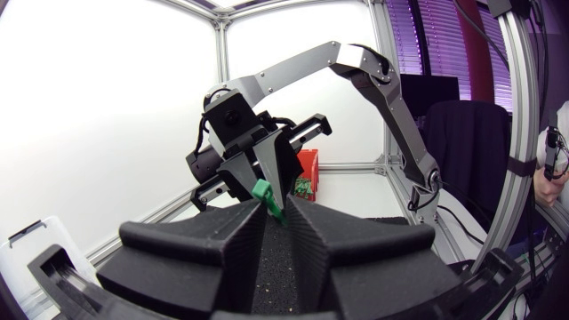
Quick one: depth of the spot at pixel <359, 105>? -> Somewhere near 765 millimeters.
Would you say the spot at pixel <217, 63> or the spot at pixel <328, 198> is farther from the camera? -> The spot at pixel <217, 63> is farther.
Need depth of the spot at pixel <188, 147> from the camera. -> I'd estimate 713 millimeters.
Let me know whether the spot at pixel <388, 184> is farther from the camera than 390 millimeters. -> yes
